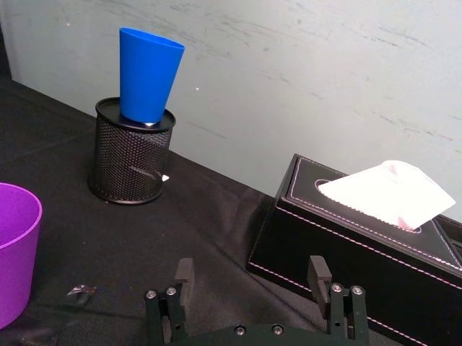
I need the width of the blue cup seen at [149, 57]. 50 mm
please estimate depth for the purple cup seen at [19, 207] 187 mm
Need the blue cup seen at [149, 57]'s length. 94 mm
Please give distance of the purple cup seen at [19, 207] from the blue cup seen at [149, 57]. 162 mm
